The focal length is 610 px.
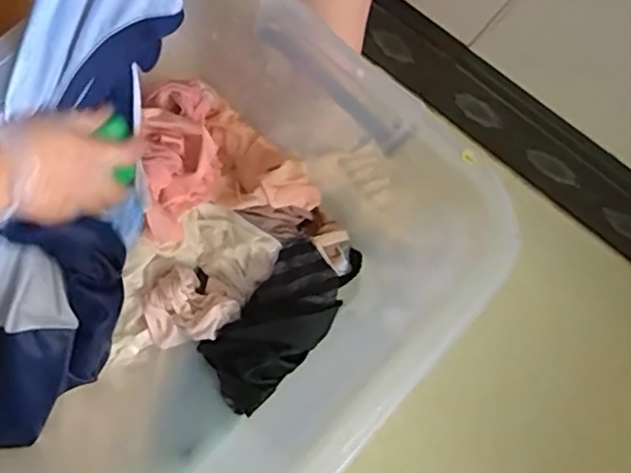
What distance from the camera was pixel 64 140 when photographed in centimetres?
43.5

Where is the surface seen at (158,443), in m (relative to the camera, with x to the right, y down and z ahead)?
(-0.148, 0.191, 0.572)

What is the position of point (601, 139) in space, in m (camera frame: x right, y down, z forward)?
(0.262, -0.096, 0.633)

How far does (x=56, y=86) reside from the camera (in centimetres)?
41.4

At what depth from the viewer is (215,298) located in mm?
559

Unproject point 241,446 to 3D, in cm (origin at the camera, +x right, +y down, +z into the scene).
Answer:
(-7.2, 19.0, 58.0)

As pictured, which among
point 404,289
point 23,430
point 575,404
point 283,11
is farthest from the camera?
point 575,404

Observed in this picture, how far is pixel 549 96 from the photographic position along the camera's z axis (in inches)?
24.77

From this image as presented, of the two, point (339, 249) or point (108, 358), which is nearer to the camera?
point (108, 358)

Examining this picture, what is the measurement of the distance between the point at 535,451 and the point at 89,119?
56.7cm

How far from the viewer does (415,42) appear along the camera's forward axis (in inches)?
26.99

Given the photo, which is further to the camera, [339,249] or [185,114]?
[339,249]

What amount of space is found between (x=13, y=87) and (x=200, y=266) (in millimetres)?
257

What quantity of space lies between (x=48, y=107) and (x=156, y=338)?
23.7cm

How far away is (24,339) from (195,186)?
201 millimetres

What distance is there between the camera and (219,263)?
588 millimetres

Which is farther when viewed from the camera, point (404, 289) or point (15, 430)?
point (404, 289)

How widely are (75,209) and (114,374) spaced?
18.1 centimetres

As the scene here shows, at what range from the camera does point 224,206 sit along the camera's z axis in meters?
0.582

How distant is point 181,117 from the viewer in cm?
54.0

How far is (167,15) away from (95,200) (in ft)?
0.594

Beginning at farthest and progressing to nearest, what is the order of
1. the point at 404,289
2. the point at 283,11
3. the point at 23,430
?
the point at 404,289 → the point at 23,430 → the point at 283,11

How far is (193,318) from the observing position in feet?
1.794
